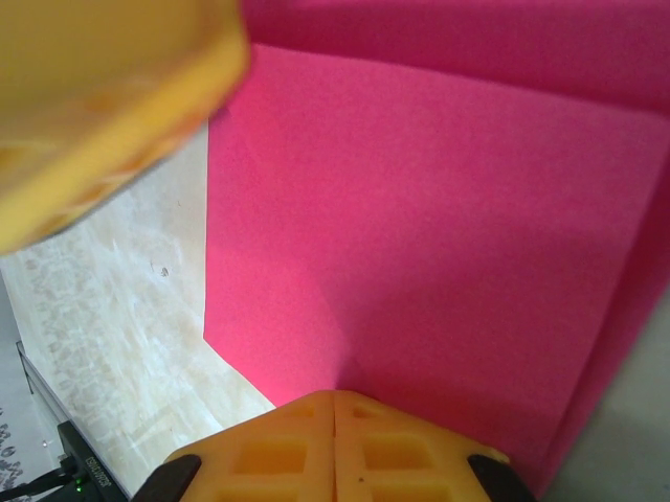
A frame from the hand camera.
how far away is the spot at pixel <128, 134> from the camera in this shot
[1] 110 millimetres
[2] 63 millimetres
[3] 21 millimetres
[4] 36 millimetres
2
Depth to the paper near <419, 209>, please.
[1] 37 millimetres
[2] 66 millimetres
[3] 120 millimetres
2
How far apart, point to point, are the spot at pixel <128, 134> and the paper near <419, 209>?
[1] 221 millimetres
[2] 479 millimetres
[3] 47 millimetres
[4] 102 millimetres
3
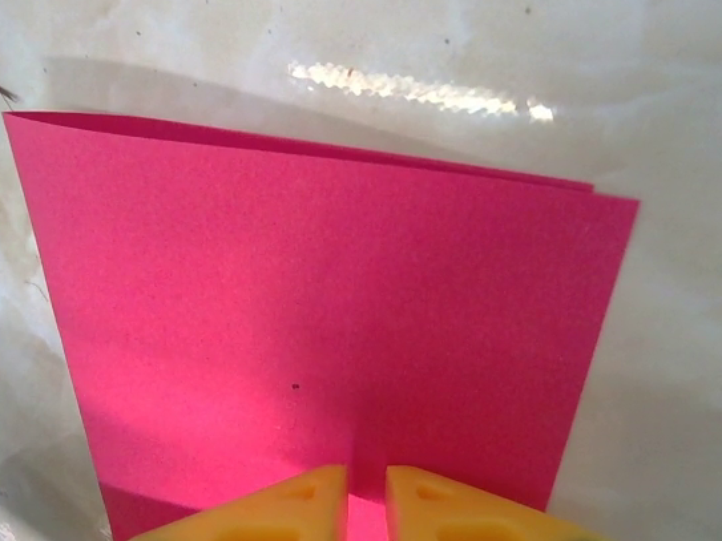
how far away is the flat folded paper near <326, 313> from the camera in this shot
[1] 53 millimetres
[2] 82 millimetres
2
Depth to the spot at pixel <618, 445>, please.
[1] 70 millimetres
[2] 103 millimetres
1
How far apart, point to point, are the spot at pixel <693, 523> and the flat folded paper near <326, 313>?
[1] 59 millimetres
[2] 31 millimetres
1
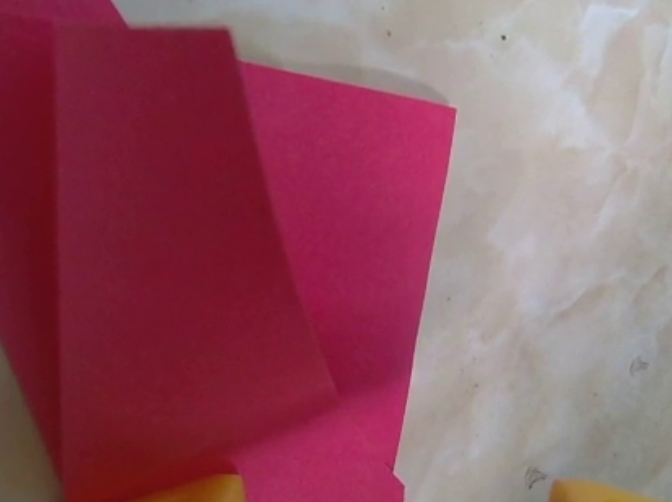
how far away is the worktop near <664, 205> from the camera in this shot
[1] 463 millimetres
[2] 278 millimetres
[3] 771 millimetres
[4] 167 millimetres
4
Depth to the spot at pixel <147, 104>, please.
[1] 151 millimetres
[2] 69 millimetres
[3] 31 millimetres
2
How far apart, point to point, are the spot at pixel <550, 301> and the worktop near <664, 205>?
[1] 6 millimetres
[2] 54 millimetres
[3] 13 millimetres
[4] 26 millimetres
2
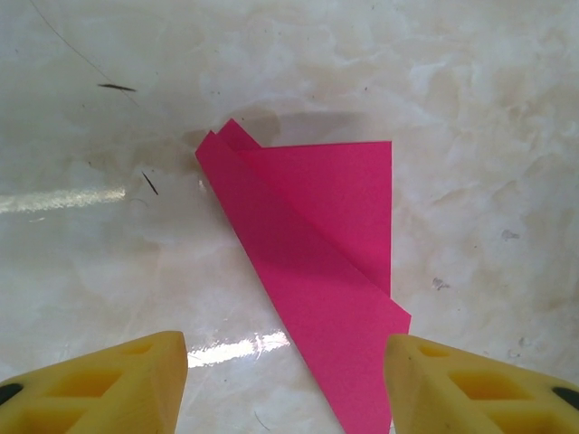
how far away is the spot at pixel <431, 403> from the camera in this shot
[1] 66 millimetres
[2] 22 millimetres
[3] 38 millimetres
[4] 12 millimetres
1
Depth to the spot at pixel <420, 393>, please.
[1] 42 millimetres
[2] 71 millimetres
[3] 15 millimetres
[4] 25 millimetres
2
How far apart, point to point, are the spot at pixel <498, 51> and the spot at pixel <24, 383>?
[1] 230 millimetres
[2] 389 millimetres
1
